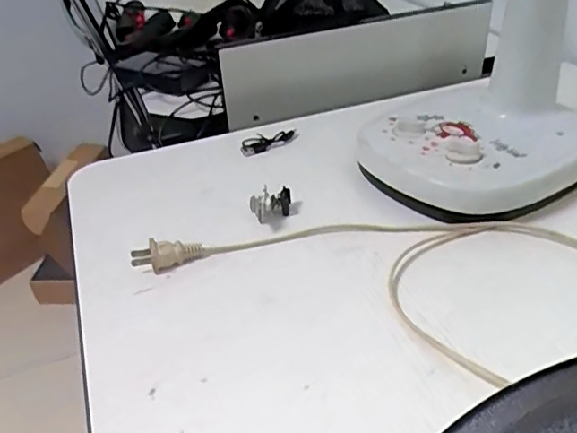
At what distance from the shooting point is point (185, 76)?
2.432 ft

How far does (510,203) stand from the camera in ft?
1.464

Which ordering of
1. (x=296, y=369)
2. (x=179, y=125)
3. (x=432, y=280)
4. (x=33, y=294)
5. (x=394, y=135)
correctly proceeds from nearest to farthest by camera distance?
(x=296, y=369)
(x=432, y=280)
(x=394, y=135)
(x=179, y=125)
(x=33, y=294)

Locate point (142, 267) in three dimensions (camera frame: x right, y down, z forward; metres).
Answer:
(-0.116, 0.041, 0.428)

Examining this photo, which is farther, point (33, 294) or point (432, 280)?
point (33, 294)

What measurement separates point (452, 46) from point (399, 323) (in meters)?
0.524

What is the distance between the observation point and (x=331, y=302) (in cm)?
39.1

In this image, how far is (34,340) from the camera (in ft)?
4.367

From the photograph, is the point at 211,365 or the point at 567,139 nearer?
the point at 211,365

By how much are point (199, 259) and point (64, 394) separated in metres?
1.031

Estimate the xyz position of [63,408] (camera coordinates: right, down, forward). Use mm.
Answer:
(-538, 458, 1287)

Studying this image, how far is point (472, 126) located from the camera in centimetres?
50.7

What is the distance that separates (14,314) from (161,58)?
95.5 cm

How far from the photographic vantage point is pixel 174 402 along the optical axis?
0.330 metres

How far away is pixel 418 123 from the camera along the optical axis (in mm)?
516

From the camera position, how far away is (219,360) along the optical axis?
35.5cm

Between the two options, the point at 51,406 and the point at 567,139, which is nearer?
the point at 567,139

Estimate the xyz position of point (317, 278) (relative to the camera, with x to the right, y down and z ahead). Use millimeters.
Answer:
(22, 47, 413)

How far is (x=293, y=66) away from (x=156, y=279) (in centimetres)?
36.8

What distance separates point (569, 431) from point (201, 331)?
26.4 cm

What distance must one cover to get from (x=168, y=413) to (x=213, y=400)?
0.090ft

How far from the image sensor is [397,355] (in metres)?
0.347

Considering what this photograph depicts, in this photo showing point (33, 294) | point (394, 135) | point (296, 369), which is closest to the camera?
point (296, 369)
